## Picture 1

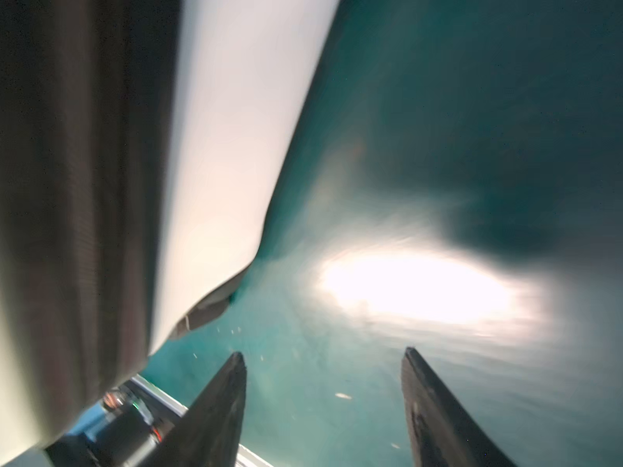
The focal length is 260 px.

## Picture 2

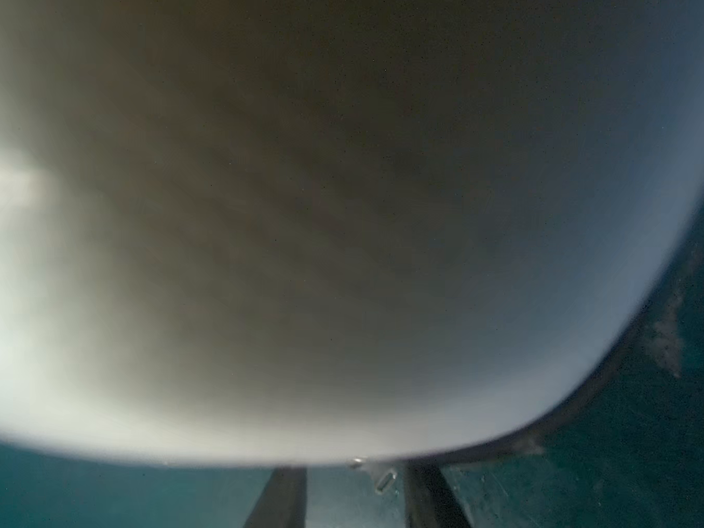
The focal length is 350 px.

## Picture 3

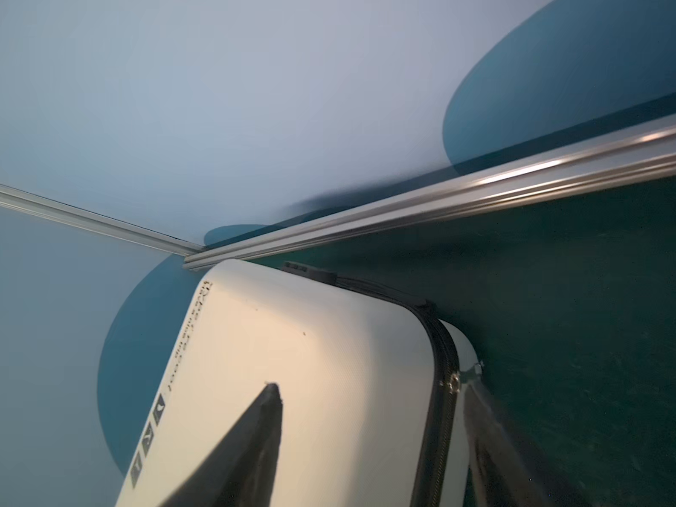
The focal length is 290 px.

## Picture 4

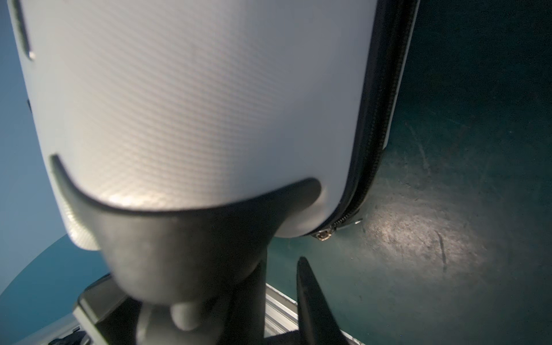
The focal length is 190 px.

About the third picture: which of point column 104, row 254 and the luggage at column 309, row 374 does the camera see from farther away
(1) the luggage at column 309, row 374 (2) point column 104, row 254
2
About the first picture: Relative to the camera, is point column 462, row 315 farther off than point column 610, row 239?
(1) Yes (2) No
1
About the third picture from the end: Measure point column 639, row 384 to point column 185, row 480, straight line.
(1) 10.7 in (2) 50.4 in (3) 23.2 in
1
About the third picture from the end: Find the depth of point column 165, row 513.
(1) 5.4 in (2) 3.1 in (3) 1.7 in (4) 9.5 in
4
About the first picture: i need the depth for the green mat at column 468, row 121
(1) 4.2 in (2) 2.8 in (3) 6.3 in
1
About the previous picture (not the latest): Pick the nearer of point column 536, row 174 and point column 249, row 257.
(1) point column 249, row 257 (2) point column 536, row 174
2
